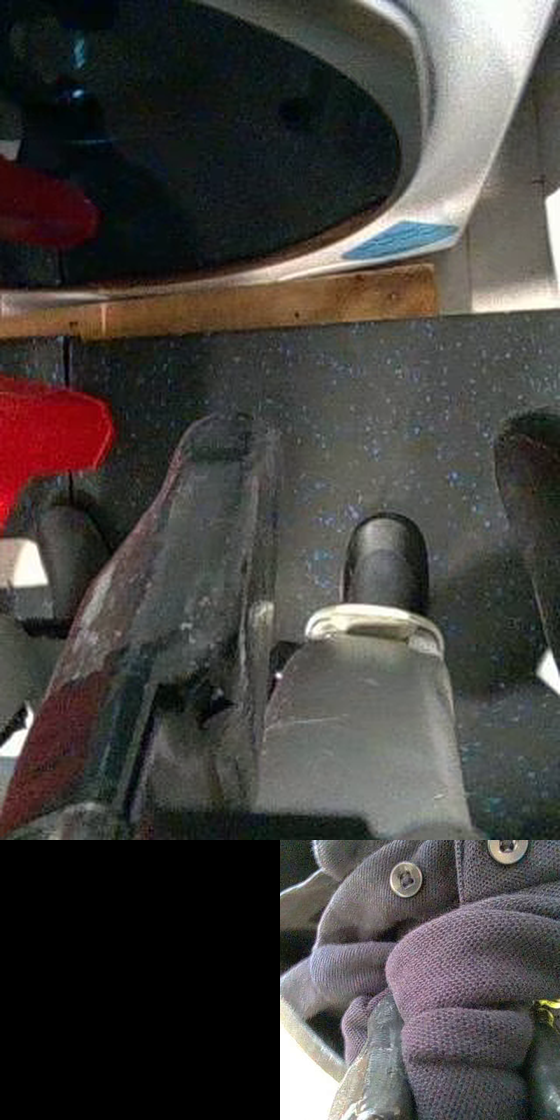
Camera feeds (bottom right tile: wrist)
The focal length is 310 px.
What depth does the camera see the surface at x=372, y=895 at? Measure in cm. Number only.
9.0
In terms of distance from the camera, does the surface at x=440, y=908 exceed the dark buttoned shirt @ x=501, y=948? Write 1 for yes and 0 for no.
1
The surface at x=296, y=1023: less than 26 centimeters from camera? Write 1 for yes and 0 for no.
1
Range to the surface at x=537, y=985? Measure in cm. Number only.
6.3
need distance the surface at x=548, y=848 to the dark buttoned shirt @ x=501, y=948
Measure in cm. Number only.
2.6
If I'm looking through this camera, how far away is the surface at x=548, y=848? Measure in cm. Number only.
6.7
